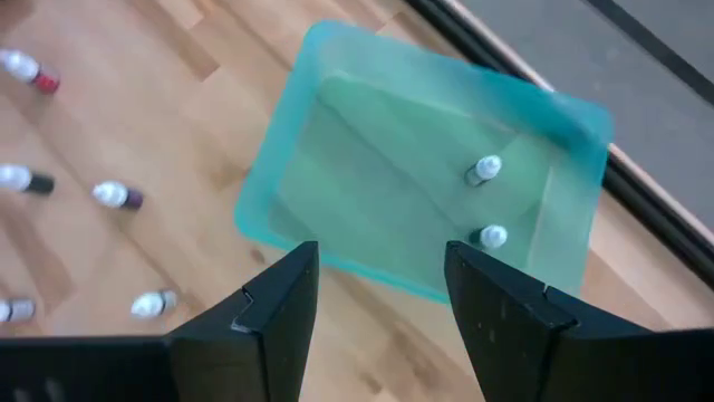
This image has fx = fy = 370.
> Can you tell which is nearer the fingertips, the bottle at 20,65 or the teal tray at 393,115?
The teal tray.
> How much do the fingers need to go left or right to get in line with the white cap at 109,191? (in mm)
Left by 206 mm.
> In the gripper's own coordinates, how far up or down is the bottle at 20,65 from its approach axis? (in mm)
Up by 54 mm.
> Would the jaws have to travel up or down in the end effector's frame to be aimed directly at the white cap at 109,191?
Down.
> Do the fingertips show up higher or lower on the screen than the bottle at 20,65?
Lower.
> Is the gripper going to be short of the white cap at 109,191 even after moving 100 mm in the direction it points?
Yes.
